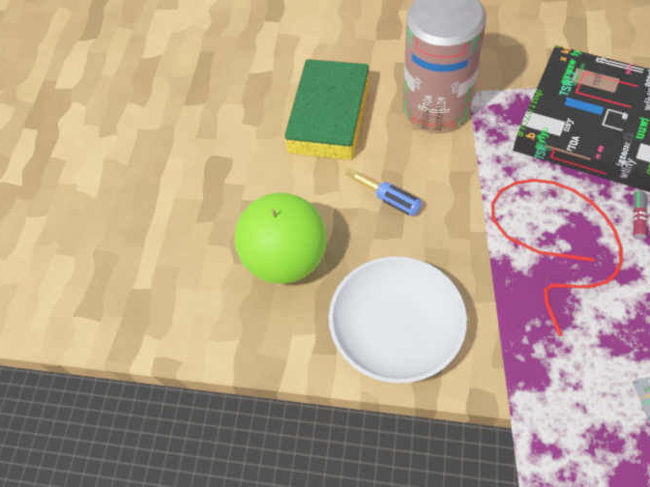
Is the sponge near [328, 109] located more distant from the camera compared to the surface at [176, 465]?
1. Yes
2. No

2

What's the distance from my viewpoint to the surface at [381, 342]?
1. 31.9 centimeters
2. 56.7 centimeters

2

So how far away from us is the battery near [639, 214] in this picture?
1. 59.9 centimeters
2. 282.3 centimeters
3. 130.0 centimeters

1

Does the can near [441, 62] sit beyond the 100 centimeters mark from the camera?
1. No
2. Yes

1

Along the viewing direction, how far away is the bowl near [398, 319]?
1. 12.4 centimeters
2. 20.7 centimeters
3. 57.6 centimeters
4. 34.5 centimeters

3

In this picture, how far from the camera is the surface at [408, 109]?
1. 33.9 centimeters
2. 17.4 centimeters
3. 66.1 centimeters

3

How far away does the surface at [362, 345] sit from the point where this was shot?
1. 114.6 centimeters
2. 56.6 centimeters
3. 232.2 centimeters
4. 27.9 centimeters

2

